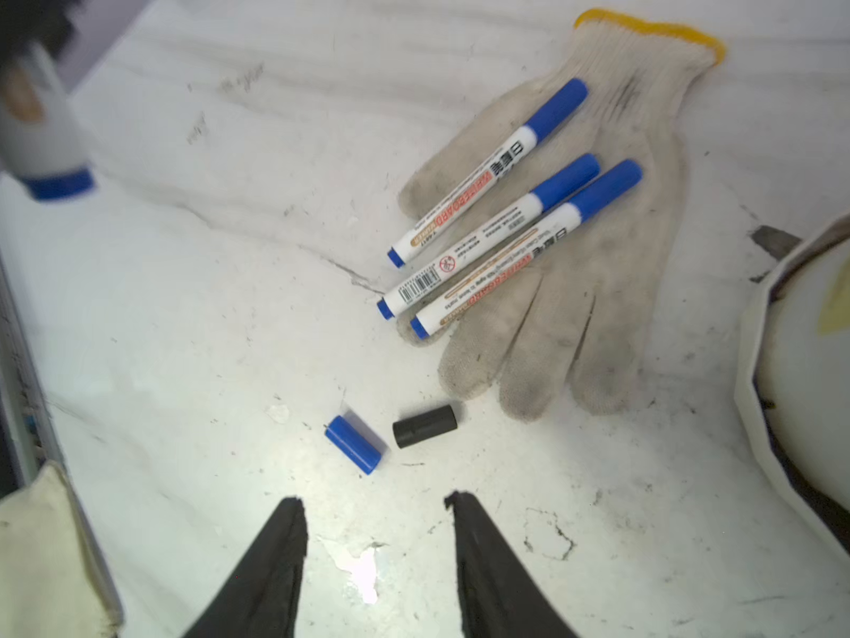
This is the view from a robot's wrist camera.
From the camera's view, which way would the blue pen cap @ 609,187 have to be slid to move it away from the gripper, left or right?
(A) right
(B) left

(A)

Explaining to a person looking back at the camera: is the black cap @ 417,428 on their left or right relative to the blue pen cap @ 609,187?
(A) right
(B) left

(A)

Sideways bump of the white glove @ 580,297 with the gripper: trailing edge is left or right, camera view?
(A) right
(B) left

(B)

